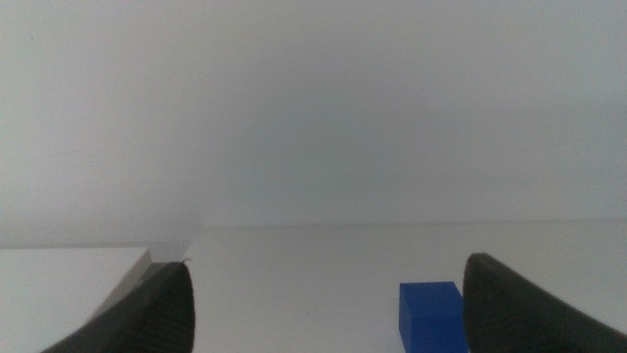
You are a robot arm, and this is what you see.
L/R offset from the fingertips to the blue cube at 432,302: 10 cm right
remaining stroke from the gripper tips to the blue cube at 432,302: 22 cm
